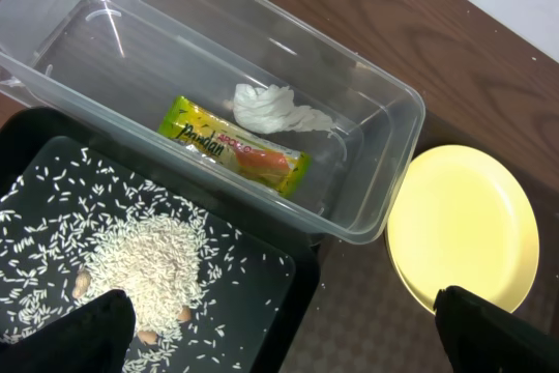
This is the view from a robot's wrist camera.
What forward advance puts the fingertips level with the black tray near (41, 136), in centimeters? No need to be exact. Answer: 20 centimeters
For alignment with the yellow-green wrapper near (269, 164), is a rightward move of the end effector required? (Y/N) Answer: N
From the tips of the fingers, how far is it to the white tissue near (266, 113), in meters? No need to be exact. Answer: 0.23 meters
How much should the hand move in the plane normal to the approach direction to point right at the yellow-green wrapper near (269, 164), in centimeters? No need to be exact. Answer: left by 1 centimeter, down by 5 centimeters
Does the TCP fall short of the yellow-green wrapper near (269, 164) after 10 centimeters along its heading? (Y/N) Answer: Y
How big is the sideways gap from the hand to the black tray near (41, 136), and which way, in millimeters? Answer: left by 202 millimeters
